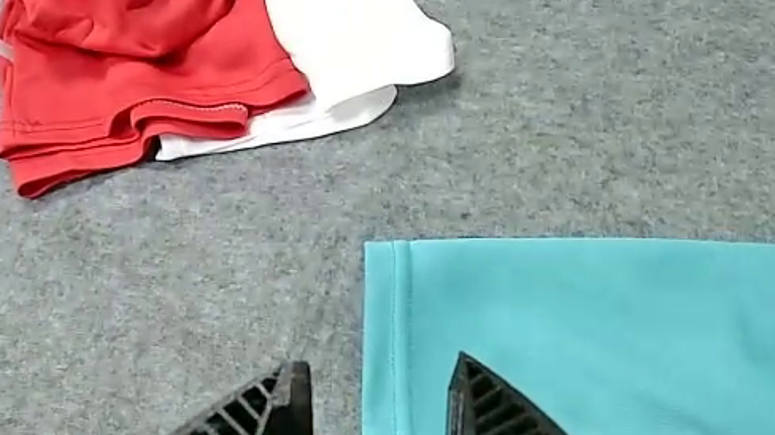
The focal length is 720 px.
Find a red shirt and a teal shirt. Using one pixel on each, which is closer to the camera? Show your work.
Red shirt: at (134, 10), depth ≈ 41.8 cm
Teal shirt: at (610, 391), depth ≈ 27.2 cm
Depths: 27.2 < 41.8
Answer: teal shirt
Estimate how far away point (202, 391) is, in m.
0.308
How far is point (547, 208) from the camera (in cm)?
35.3
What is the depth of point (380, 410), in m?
0.284
